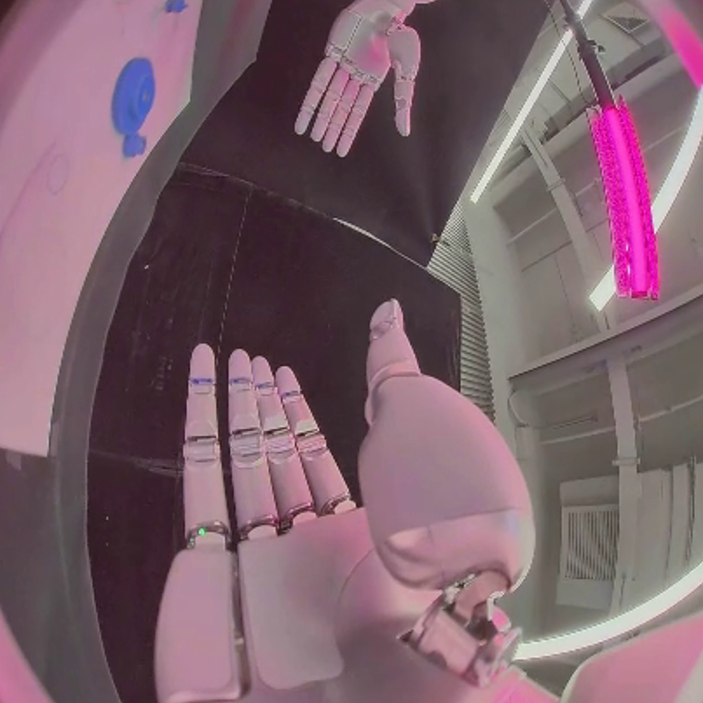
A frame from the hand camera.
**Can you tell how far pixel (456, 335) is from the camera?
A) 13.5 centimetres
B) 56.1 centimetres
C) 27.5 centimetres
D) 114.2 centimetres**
D

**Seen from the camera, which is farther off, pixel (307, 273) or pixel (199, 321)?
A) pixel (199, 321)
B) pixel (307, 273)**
B

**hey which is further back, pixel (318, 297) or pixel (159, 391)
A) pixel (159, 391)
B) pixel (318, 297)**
B

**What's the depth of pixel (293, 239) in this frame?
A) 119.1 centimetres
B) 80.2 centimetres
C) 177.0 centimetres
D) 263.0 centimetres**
B

